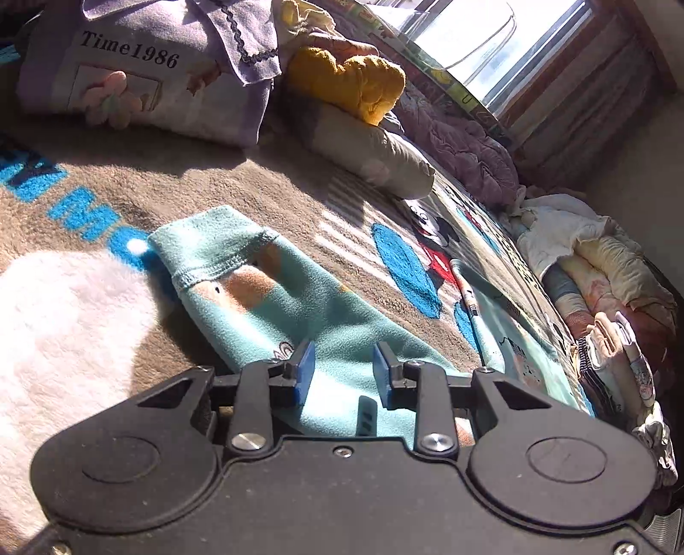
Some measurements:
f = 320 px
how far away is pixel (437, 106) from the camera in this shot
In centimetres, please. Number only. 154.7
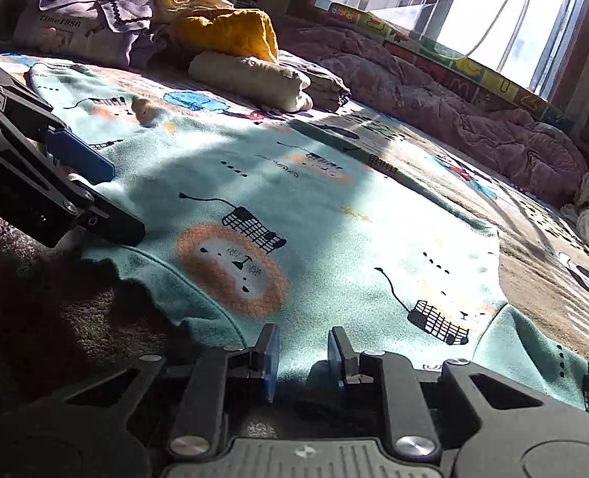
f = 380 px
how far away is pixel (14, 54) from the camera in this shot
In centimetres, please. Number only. 40.5
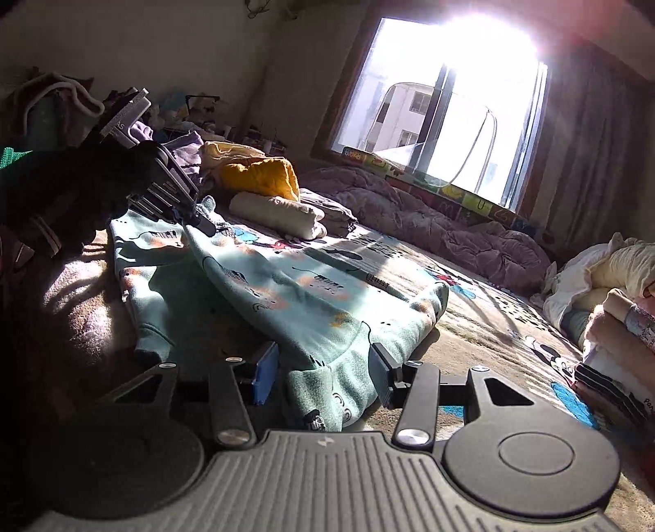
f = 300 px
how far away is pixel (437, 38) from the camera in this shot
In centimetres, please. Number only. 165.2
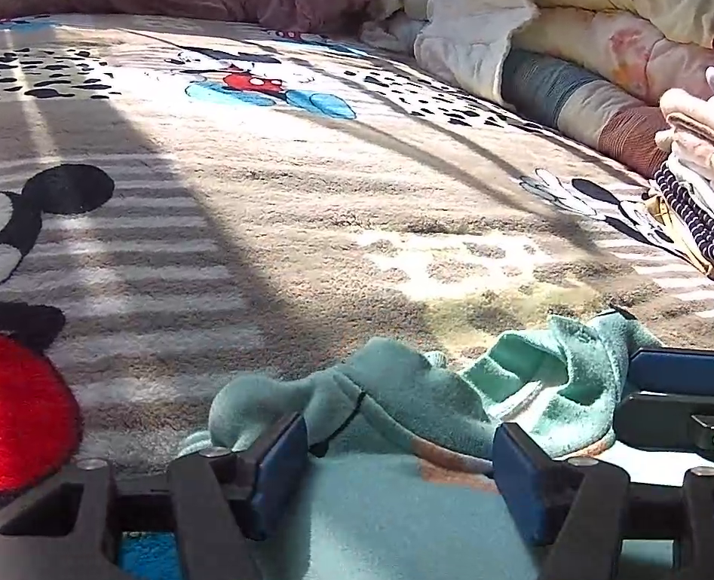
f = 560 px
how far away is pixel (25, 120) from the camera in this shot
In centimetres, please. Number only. 37.0
